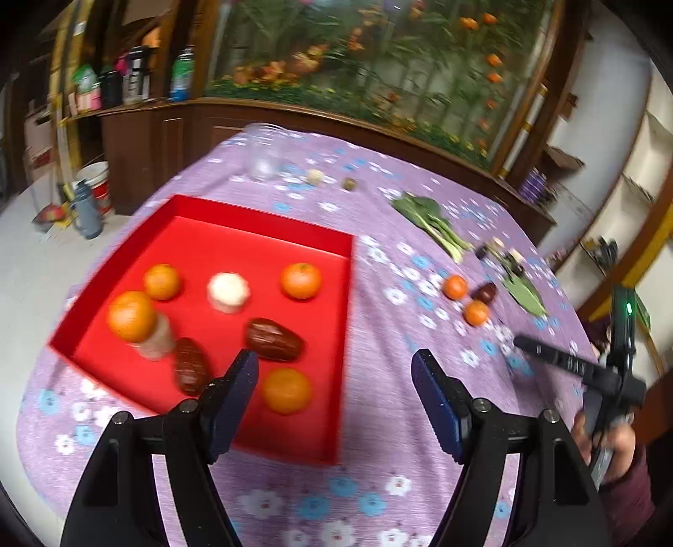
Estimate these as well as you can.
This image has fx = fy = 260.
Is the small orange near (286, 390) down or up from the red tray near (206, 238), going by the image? down
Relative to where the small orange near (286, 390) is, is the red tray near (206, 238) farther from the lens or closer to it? farther
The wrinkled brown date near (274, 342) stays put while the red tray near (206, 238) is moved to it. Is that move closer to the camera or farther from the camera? closer
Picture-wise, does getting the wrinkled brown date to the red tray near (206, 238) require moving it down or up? up
